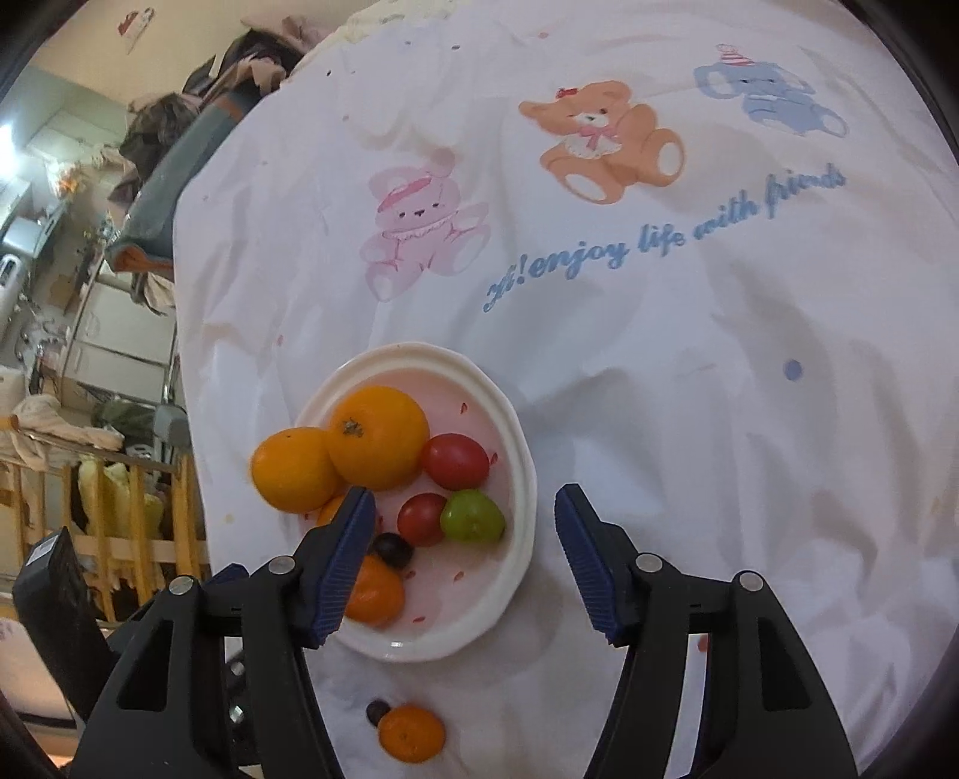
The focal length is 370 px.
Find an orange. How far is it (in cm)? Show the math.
Position in the image: (377, 425)
Edges: (329, 424), (421, 450)
Span in the image = sqrt((421 - 329)^2 + (450 - 424)^2) = 96 px
Physical span ≈ 5.5 cm
Distance = focal length * physical span / span in the image = 370 * 5.5 / 96 = 21.2 cm
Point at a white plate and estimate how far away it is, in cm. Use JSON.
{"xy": [461, 588], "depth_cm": 18.9}
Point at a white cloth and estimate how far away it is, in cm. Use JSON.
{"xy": [747, 396], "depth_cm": 13.6}
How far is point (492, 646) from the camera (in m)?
0.171
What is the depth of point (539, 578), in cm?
16.4
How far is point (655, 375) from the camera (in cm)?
15.6
